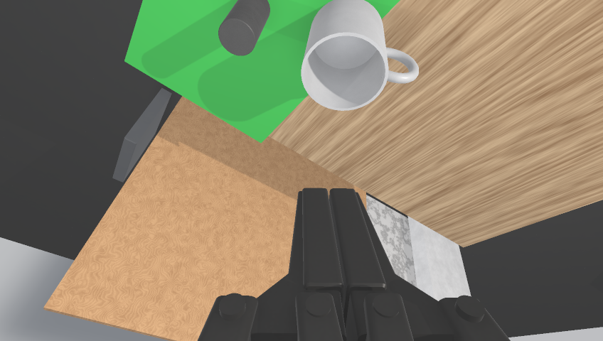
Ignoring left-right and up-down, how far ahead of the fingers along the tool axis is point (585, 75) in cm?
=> 27.1
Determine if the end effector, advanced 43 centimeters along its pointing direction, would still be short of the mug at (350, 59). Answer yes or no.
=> No.
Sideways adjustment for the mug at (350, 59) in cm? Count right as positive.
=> 5.1
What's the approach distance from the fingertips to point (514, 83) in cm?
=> 28.5
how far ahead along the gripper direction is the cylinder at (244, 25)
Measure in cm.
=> 21.9
